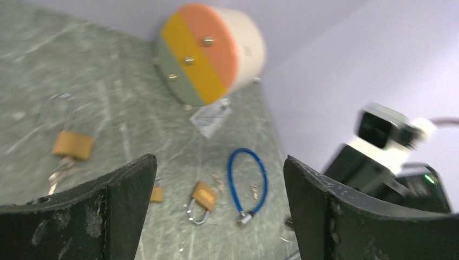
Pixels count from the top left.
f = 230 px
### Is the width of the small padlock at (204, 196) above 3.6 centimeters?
Yes.

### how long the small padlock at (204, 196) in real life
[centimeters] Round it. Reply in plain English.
close to 9 centimeters

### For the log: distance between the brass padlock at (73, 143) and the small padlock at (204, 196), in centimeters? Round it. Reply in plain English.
roughly 31 centimeters

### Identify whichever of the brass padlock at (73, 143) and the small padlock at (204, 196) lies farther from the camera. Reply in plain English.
The small padlock is the farther one.

